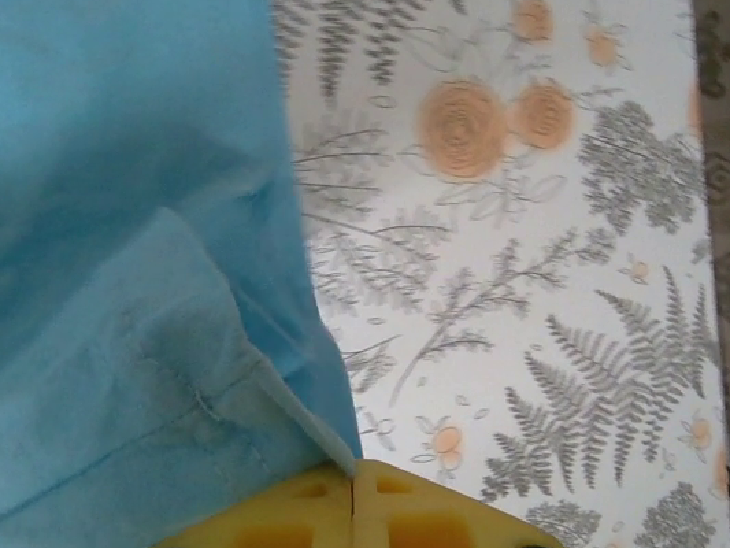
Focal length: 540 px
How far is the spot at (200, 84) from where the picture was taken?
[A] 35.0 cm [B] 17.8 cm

B

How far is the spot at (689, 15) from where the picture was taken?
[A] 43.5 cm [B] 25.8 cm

B

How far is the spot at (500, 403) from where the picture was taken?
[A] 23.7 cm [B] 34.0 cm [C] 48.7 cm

A

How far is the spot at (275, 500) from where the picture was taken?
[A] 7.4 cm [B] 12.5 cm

A

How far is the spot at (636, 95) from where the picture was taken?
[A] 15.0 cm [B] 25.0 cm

B

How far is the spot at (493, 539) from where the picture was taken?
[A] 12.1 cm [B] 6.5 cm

B

